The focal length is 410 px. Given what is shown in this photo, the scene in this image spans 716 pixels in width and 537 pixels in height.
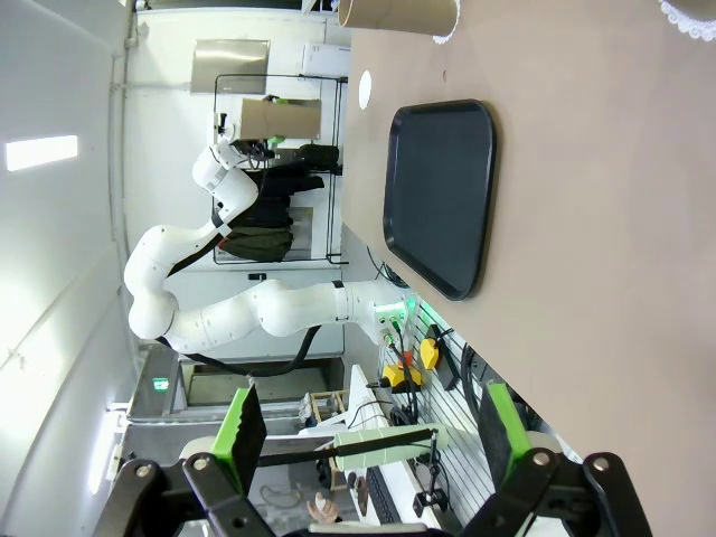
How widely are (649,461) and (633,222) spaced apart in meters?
0.190

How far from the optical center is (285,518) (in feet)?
9.181

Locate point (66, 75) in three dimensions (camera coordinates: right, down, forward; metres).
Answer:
(-2.253, -1.571, 2.238)

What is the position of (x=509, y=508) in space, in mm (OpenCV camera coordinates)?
(34, 52, 78)

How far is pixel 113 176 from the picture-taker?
3.494 meters

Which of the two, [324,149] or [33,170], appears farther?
[324,149]

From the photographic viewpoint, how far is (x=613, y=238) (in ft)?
0.939

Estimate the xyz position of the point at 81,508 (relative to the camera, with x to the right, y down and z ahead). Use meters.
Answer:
(-2.155, 1.765, 2.236)

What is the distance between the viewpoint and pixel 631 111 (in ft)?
0.823

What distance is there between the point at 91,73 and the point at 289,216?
2443 mm

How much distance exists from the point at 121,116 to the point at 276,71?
68.85 inches

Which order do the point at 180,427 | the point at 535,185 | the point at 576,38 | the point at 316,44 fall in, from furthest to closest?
the point at 316,44 > the point at 180,427 > the point at 535,185 > the point at 576,38

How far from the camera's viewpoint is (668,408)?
0.746ft

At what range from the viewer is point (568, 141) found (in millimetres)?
326

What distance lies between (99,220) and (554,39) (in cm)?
393.8

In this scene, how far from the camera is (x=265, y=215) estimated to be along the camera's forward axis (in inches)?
156.40

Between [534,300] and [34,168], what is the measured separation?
295.3 cm

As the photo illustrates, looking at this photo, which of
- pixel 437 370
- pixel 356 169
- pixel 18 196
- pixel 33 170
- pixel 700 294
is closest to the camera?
pixel 700 294

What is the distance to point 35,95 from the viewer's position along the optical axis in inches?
73.24

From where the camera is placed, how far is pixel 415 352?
102.1 cm

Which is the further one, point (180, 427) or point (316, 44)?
point (316, 44)

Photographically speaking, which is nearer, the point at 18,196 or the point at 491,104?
the point at 491,104

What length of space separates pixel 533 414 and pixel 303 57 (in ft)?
13.764
